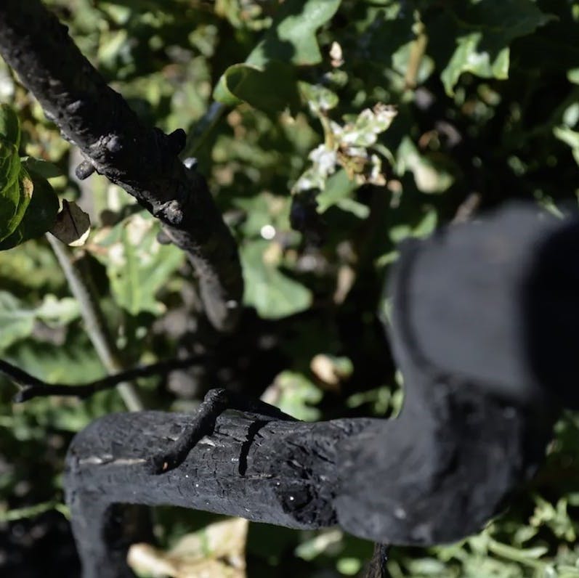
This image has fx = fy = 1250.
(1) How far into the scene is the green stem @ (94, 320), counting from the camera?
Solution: 0.688 meters
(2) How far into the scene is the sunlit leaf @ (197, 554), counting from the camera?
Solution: 0.743 meters
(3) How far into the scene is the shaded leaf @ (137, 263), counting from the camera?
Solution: 0.713 meters
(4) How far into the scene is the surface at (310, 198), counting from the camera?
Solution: 0.664 meters
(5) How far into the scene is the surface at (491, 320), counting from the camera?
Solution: 0.398 meters
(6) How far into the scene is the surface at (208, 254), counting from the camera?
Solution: 0.617 meters
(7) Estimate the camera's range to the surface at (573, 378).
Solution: 0.400 meters
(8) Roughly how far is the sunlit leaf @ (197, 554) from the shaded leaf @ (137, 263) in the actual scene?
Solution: 0.177 meters
